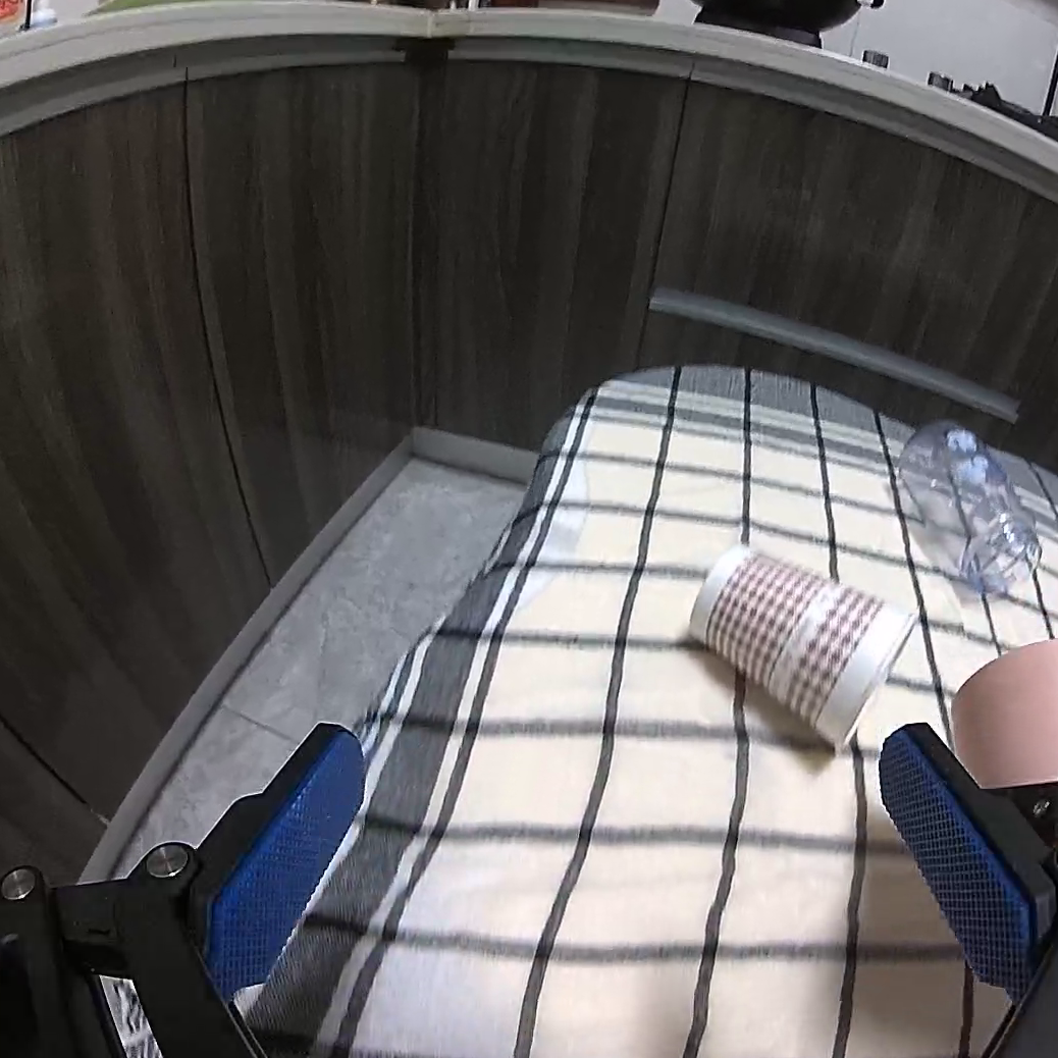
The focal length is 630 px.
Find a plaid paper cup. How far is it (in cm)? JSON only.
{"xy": [818, 643], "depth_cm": 25.4}
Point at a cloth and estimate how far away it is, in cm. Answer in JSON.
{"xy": [615, 923], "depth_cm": 20.5}
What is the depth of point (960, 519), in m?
0.371
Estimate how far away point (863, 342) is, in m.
0.816
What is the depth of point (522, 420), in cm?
104.5
